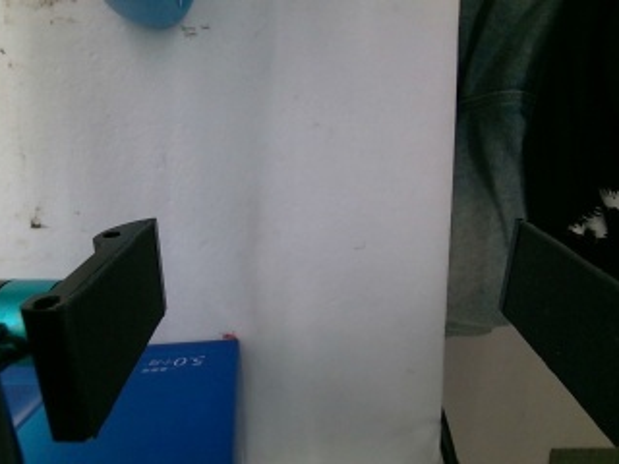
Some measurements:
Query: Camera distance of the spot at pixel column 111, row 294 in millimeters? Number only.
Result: 76
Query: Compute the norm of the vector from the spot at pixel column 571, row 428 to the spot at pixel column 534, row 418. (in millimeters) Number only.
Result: 121
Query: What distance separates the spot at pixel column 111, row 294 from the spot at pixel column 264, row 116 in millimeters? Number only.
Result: 194
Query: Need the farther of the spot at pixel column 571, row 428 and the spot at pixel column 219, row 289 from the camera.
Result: spot at pixel column 571, row 428
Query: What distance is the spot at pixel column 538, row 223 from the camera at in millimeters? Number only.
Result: 395
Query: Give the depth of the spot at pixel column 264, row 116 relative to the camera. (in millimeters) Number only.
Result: 252
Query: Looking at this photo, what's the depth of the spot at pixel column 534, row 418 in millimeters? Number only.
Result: 1143
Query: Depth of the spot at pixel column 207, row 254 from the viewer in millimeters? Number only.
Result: 261
